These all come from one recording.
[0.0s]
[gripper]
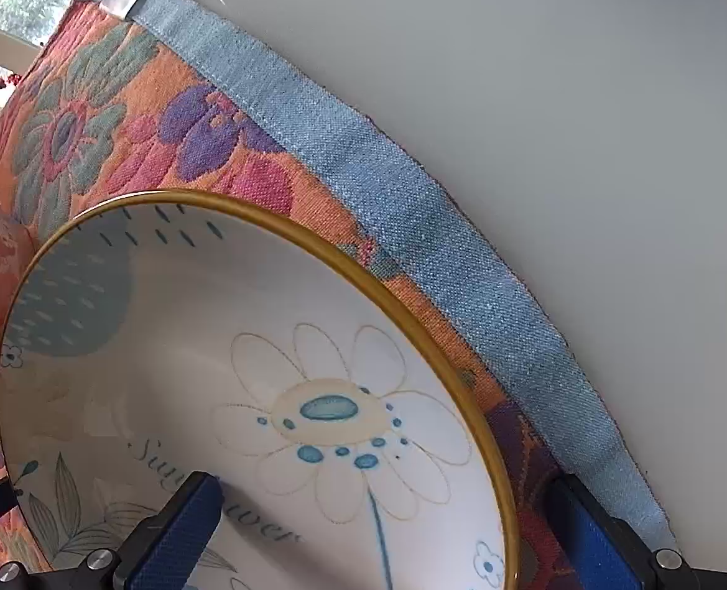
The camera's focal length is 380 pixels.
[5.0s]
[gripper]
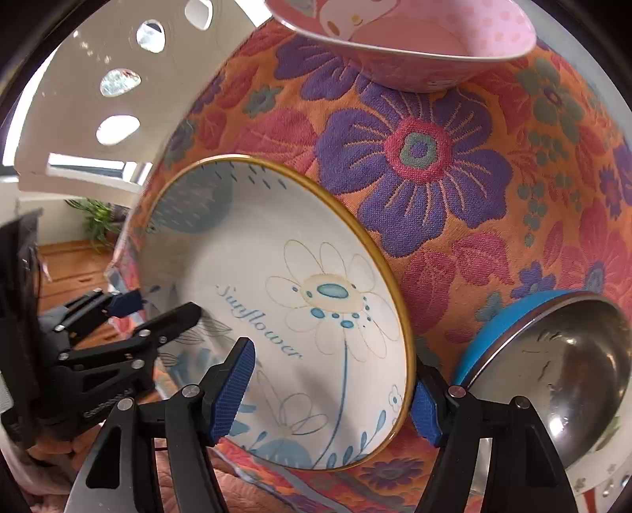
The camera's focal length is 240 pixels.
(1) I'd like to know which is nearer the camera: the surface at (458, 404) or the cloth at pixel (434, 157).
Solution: The surface at (458, 404).
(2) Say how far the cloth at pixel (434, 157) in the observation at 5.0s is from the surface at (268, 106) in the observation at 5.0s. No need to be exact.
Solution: Around 12 cm.
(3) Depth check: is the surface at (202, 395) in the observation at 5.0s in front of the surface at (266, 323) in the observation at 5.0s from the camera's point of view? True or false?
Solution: True.
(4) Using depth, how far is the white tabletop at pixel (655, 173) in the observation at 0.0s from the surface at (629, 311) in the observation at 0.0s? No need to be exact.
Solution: Around 5 cm.
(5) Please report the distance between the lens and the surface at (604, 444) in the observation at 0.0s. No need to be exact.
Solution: Around 9 cm.
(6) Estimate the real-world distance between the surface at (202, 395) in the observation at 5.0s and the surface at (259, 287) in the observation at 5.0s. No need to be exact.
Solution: Around 8 cm.
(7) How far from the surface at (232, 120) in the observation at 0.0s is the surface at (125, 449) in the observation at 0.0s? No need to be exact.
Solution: Around 12 cm.
